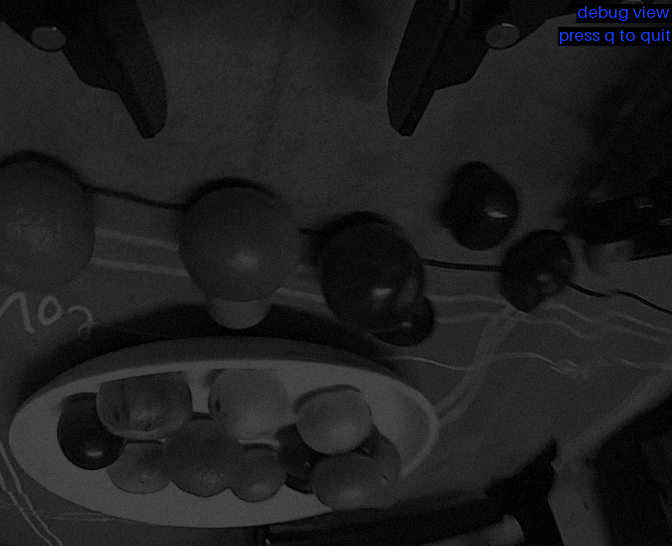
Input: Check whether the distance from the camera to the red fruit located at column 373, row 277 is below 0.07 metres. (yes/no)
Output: No.
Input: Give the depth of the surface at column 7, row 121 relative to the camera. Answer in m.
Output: ~0.113 metres.
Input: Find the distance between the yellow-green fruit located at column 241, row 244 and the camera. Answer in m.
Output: ~0.138 metres.
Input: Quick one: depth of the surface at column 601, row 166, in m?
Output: ~0.191 metres.
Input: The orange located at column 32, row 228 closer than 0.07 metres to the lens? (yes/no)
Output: No.
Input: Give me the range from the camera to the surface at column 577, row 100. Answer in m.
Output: ~0.162 metres.
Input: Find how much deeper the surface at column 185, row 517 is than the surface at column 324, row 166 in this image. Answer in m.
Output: ~0.164 metres.
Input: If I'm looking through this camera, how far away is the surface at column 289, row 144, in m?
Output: ~0.148 metres.
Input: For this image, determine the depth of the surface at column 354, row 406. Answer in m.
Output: ~0.240 metres.
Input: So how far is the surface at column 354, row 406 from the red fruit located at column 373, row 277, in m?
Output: ~0.107 metres.
